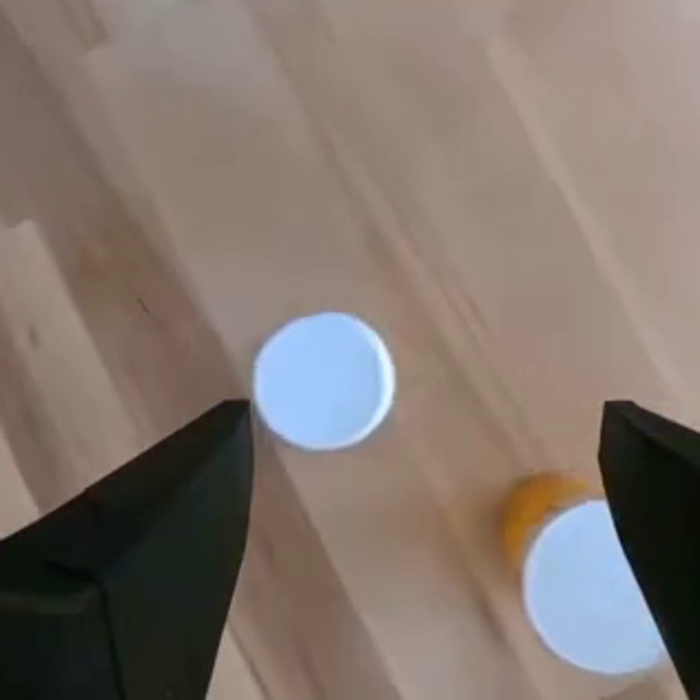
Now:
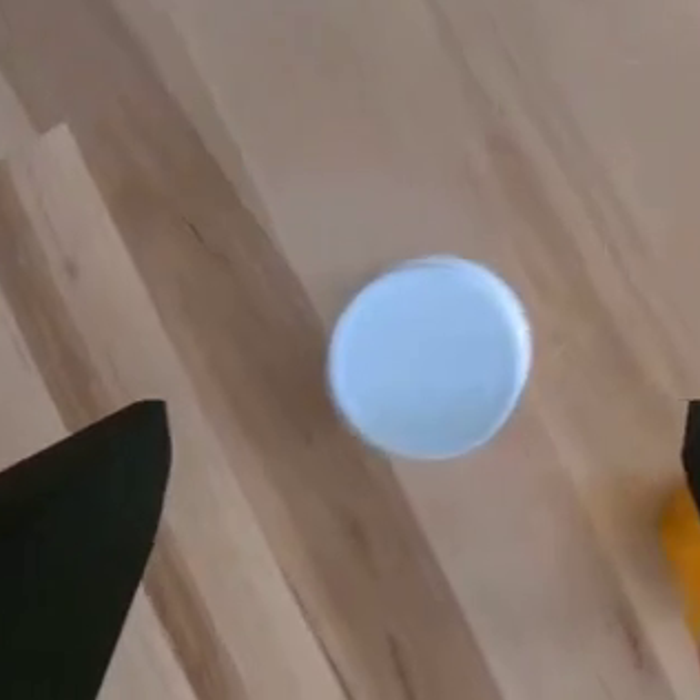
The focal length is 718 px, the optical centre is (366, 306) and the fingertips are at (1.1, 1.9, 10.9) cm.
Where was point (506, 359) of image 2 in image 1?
[374, 374]
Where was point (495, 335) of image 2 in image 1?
[368, 365]
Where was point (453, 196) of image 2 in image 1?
[336, 270]
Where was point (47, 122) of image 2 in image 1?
[15, 218]
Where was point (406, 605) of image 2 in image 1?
[303, 595]
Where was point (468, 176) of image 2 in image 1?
[346, 253]
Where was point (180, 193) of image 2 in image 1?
[125, 274]
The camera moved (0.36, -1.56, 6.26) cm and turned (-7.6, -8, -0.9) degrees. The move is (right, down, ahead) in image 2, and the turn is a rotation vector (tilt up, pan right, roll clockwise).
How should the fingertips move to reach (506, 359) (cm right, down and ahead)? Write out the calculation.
In image 1: (374, 374)
Lens distortion: small
Corrected for the turn = (374, 374) rotated by (7.6, 8, 0.9) degrees = (475, 280)
Parallax in y = 280 - 359 = -79 px
Pixels from centre = 280 - 306 = -26 px
Depth = (focal length * move down - pixels from centre * move ahead) / parallax = (718 * (-1.56) - (-26) * 6.26) / (-79) = (-1120.08 - (-162.76)) / (-79) = -957.32 / (-79) = 12.1 cm
Right of the camera = (x - centre x) * depth / focal length = (506 - 366) * 12.1 / 718 = 2.4 cm
Down from the camera = (y - centre y) * depth / focal length = (359 - 306) * 12.1 / 718 = 0.9 cm
Offset = (right, down, depth) - fingertips = (2.4, 0.9, 12.1) - (1.1, 1.9, 10.9) = (1.3, -1.0, 1.2) cm
Would the fingertips close on that exact spot? maybe
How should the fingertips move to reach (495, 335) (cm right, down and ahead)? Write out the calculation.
In image 1: (368, 365)
Lens distortion: small
Corrected for the turn = (368, 365) rotated by (7.6, 8, 0.9) degrees = (469, 270)
Parallax in y = 270 - 335 = -65 px
Pixels from centre = 270 - 306 = -36 px
Depth = (focal length * move down - pixels from centre * move ahead) / parallax = (718 * (-1.56) - (-36) * 6.26) / (-65) = (-1120.08 - (-225.36)) / (-65) = -894.72 / (-65) = 13.8 cm
Right of the camera = (x - centre x) * depth / focal length = (495 - 366) * 13.8 / 718 = 2.5 cm
Down from the camera = (y - centre y) * depth / focal length = (335 - 306) * 13.8 / 718 = 0.6 cm
Offset = (right, down, depth) - fingertips = (2.5, 0.6, 13.8) - (1.1, 1.9, 10.9) = (1.4, -1.3, 2.9) cm
Would the fingertips close on that exact spot? no
